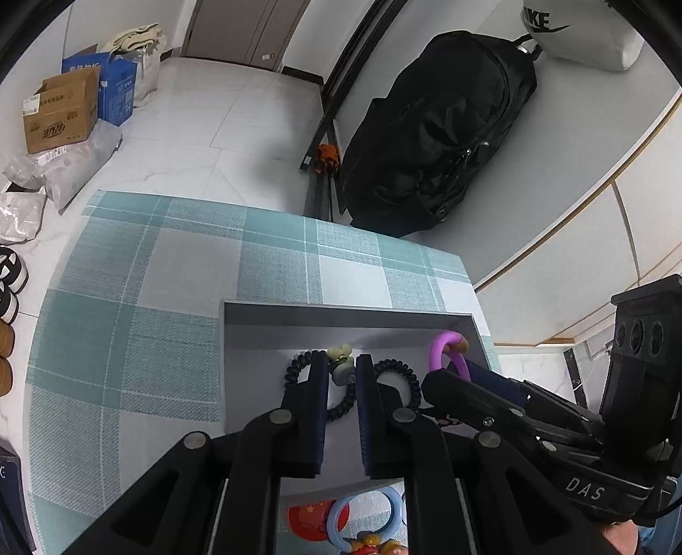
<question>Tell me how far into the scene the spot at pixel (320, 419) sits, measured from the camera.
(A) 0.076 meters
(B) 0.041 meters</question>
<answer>A</answer>
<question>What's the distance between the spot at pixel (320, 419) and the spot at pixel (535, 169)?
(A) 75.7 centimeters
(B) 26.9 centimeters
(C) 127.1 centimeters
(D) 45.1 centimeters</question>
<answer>D</answer>
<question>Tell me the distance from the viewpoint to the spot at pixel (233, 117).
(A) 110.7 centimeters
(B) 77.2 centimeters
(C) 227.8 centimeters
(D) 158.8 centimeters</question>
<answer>A</answer>
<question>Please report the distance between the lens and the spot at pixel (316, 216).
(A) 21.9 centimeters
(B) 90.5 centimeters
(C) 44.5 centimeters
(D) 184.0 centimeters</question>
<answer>B</answer>
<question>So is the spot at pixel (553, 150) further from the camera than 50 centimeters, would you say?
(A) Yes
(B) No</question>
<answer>B</answer>
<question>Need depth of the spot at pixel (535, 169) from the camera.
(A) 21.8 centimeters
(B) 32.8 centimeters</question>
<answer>B</answer>
